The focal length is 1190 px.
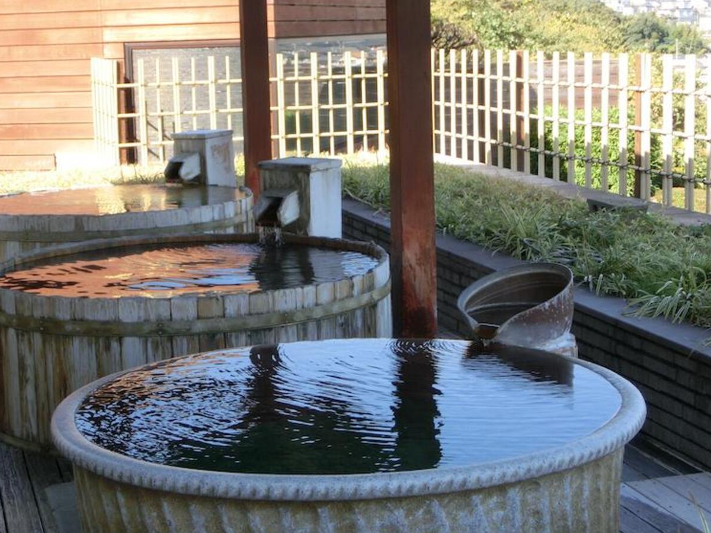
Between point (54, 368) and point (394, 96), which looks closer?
point (54, 368)

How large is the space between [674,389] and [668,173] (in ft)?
20.0

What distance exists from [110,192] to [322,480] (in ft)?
19.9

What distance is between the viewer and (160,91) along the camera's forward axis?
617 inches

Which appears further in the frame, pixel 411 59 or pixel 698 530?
pixel 411 59

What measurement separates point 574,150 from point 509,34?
21621mm

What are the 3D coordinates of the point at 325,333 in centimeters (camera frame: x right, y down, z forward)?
(-13, 29, 511)

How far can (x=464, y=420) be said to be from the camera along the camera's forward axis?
3676 millimetres

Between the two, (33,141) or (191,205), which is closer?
(191,205)

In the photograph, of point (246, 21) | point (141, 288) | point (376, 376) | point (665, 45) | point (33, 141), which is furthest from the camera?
point (665, 45)

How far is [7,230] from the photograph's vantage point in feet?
23.0

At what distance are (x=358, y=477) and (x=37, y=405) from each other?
2.49 metres

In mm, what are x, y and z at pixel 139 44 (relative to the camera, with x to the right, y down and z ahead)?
(-2935, -3023, 16178)

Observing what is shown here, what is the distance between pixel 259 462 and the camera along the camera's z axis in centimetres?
330

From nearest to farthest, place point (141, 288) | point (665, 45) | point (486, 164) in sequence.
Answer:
point (141, 288) < point (486, 164) < point (665, 45)

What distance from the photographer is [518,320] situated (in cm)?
444

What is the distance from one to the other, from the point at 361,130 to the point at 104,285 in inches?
473

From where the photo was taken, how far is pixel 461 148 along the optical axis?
55.9ft

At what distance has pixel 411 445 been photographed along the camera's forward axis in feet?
11.2

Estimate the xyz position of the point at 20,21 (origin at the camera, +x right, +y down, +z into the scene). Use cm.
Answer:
(-457, -334, 1621)

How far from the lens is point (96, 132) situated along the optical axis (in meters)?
16.4

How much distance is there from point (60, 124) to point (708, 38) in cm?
3798

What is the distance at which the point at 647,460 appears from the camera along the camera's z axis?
5.57 m
